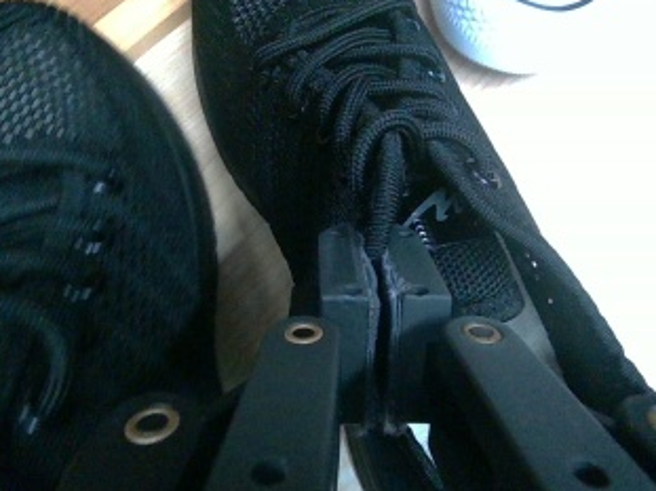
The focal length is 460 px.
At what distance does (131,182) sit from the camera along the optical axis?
14.3cm

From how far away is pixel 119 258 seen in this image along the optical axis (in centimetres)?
12.8

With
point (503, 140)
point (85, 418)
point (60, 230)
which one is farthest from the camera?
point (503, 140)

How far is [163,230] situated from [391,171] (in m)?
0.08

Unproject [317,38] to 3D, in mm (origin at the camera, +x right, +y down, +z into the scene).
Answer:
(-3, -66, 146)

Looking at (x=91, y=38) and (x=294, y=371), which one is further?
(x=91, y=38)

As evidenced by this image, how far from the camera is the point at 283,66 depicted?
14.9 centimetres

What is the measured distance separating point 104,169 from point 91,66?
0.05 meters

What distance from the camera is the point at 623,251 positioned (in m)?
0.21

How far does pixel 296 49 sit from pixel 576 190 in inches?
5.89

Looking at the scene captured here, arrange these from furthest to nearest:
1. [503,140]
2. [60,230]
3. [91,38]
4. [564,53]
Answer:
[503,140]
[564,53]
[91,38]
[60,230]

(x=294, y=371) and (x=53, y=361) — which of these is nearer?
(x=294, y=371)

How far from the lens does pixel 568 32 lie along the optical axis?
0.19 meters

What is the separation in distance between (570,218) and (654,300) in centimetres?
5.2

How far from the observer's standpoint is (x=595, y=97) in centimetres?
22.7

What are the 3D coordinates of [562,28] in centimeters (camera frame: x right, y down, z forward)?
(9.7, -9.0, 18.9)

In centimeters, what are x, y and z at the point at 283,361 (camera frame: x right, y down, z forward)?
(-0.7, 1.7, 6.8)

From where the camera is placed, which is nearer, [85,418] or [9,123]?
[85,418]

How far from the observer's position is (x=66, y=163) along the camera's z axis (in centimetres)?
13.0

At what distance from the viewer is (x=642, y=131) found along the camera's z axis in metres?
0.23

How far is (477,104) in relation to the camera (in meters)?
0.22

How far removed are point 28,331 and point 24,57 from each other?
0.345 ft

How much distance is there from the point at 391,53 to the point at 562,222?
0.12m
